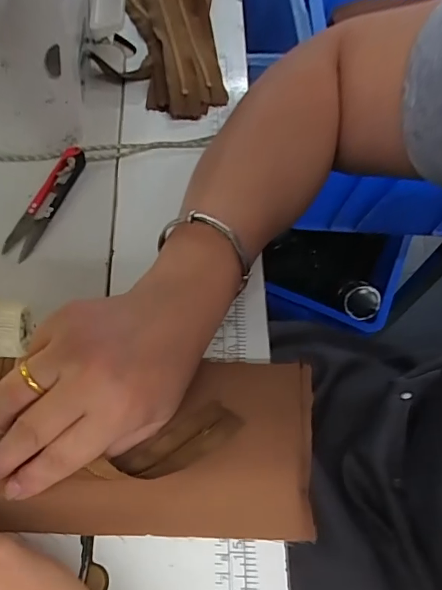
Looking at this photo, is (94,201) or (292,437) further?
(94,201)

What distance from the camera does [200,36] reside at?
1.534 feet

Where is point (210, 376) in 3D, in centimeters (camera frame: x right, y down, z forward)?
(-0.8, 5.4, 28.6)

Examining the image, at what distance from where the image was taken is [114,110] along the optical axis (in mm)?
423

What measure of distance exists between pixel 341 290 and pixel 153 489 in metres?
0.706

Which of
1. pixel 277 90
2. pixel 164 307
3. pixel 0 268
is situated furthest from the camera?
pixel 277 90

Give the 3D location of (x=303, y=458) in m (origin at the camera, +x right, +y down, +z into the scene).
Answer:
(0.051, 0.104, 0.272)

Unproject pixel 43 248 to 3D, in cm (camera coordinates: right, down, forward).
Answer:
(-13.1, -3.1, 32.2)

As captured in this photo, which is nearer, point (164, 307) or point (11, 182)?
point (164, 307)

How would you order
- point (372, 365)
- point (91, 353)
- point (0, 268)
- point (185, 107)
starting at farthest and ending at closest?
1. point (372, 365)
2. point (185, 107)
3. point (0, 268)
4. point (91, 353)

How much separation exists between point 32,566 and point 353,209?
64.0cm

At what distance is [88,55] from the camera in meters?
0.422

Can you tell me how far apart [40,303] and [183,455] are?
0.155 m

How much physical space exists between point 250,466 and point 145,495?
0.066 m

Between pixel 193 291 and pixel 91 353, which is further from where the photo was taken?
pixel 193 291

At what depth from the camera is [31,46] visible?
313 millimetres

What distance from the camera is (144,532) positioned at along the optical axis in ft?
0.738

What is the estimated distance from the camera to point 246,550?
23.0 centimetres

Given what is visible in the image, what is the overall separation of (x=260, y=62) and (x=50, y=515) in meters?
0.553

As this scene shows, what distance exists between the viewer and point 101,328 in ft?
0.736

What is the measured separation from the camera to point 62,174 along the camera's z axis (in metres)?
0.361

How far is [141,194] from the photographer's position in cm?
37.0

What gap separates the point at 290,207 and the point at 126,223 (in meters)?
0.119
